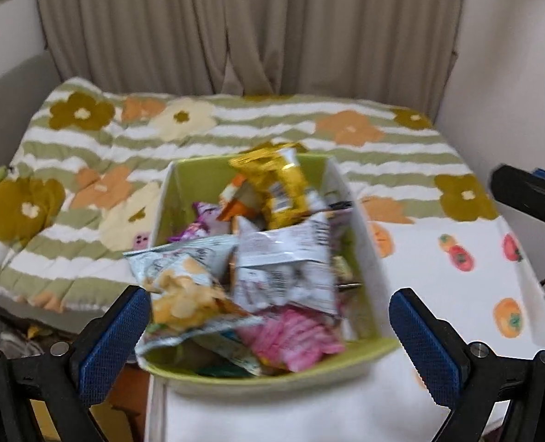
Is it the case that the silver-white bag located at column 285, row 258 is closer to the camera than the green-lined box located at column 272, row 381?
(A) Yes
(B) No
B
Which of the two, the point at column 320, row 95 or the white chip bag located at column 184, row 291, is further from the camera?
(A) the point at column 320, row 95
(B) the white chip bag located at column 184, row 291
A
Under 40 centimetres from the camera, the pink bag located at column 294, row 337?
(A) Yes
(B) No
A
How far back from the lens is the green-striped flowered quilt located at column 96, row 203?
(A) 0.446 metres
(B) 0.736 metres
B
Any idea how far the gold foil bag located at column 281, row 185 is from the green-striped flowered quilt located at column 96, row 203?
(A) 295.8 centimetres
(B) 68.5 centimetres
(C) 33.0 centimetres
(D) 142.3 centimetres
B
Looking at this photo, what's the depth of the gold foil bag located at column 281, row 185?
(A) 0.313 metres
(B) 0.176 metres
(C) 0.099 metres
A
